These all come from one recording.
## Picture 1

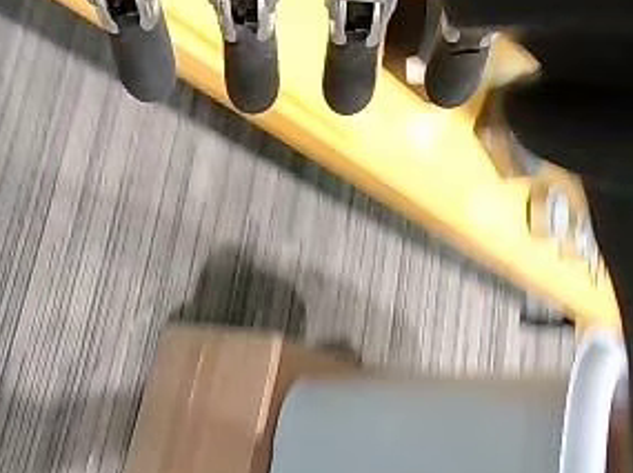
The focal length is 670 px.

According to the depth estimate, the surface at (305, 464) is 24.3 inches from the camera.
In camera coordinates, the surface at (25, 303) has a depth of 24.3 inches.
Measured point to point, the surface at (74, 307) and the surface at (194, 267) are 5.9 inches apart.
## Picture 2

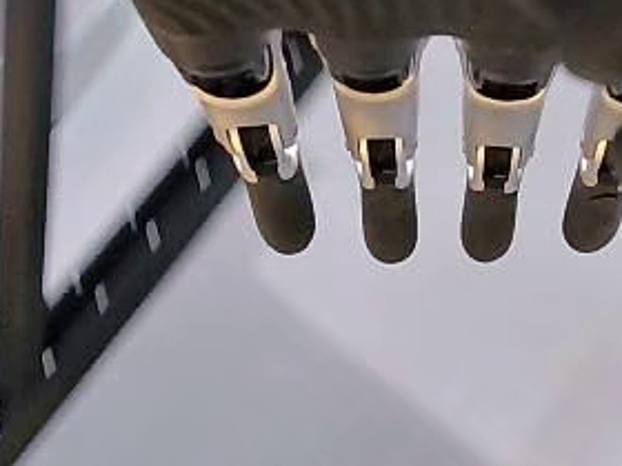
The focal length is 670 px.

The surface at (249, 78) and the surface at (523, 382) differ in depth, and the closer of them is the surface at (249, 78).
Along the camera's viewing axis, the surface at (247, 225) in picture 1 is 32.7 inches out.
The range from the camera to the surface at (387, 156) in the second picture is 7.3 inches.
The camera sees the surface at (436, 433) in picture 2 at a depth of 26.7 inches.
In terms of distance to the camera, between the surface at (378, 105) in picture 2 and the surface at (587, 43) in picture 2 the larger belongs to the surface at (378, 105) in picture 2.
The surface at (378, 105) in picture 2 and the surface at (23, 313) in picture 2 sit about 14.6 inches from each other.
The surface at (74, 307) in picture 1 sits 25.7 inches from the camera.
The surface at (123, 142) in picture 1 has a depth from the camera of 27.5 inches.
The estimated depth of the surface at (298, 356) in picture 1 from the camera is 26.4 inches.
